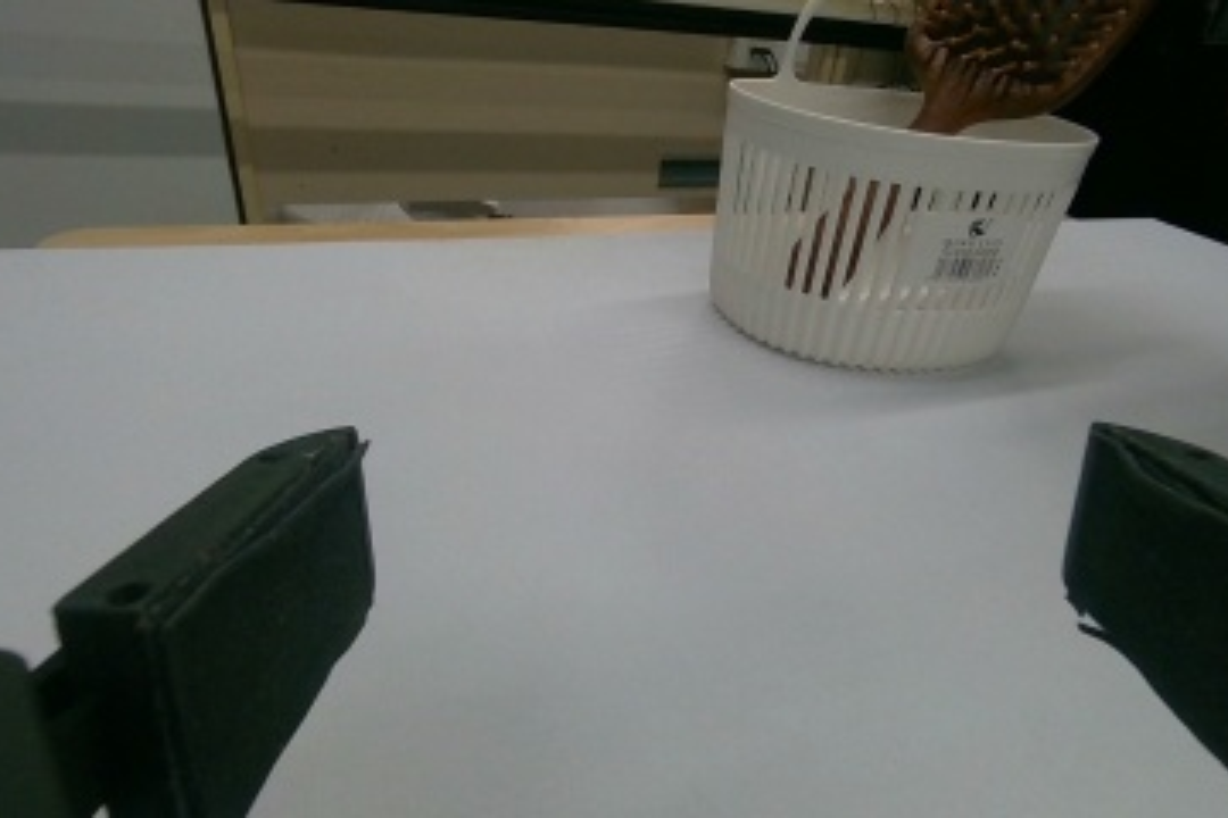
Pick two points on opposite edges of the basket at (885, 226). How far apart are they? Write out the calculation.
Real size: about 14.3 cm
Edges: (723, 138), (1028, 285)
Apparent size = sqrt((1028 - 723)^2 + (285 - 138)^2) = 339 px
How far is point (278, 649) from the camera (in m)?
0.070
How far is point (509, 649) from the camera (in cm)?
17.9
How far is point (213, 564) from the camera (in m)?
0.062
